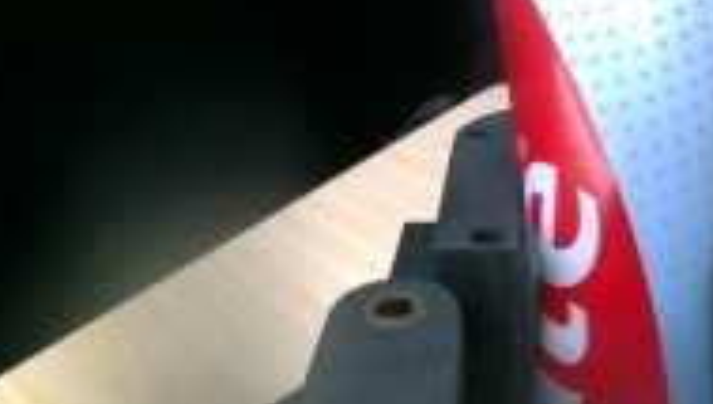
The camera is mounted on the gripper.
Work out how far point (220, 379) is from the camera's viewpoint. A rough figure will do. Say it as you would aloud. -> forty-four centimetres
Distance of point (563, 402) from the lens? A rough figure will do. Say it as you would aloud. -> eight centimetres
please estimate depth for point (635, 209)
A rough figure will do. Say it as you would aloud. -> eight centimetres
I'm checking: point (560, 390) further than 19 centimetres from the camera? -> no
Relative to the camera, is point (563, 368) farther off than point (450, 134)? -> no
What distance separates point (605, 209) from the camera? A rough figure will do. Say it as you would aloud. -> eight centimetres
Not the pixel distance, the real one: how far is point (220, 379) from point (635, 209)? A rough figure will do. Say it as you would aloud. -> thirty-nine centimetres
